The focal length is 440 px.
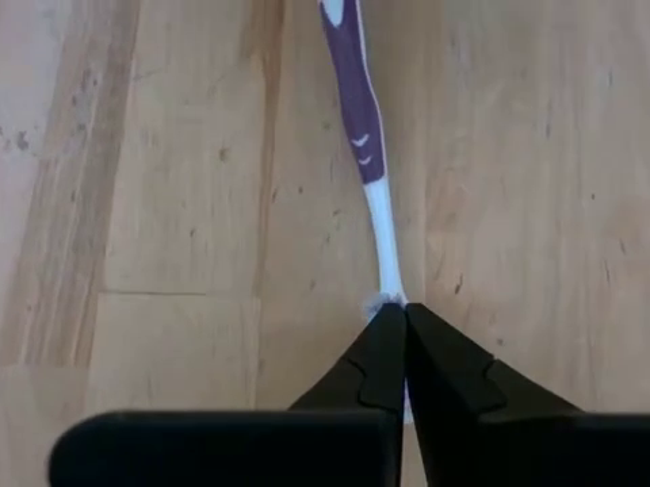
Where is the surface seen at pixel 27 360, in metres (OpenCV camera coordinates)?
(-0.083, 0.033, 0.128)

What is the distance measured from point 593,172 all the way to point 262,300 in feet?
0.343

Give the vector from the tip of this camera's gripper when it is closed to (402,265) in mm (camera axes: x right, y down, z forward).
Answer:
(3, -13, 16)

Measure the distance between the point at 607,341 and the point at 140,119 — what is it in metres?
0.152

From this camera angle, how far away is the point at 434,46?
0.444 feet

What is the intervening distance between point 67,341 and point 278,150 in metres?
0.081

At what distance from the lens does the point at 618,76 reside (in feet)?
0.421

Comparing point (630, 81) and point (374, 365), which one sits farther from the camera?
point (630, 81)

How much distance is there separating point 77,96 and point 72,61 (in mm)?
13

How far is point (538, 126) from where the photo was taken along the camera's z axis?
127mm

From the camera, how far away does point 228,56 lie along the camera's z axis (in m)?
0.141

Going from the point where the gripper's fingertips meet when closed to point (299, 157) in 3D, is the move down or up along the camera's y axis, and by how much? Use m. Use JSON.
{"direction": "up", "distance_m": 0.045}

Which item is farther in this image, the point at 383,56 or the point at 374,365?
the point at 383,56

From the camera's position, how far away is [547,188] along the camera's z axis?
12.4 centimetres

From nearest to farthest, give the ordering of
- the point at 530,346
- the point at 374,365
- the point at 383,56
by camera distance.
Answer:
1. the point at 374,365
2. the point at 530,346
3. the point at 383,56

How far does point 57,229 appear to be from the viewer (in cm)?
13.5

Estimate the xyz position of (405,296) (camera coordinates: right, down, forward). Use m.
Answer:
(0.023, 0.015, 0.121)

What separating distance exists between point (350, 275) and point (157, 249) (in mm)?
56

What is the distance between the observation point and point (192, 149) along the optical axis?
5.34 inches

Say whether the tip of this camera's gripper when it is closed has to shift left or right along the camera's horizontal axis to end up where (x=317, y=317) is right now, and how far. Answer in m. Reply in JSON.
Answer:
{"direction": "left", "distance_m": 0.021}

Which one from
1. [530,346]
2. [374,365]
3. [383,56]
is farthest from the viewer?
[383,56]

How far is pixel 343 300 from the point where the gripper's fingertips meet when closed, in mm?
21

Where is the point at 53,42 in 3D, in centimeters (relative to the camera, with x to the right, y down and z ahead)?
(-8.7, -6.5, 14.7)

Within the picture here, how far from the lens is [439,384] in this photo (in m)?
0.070

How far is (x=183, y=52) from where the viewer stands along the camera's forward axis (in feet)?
0.466

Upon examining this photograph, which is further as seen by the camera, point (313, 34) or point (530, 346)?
point (313, 34)
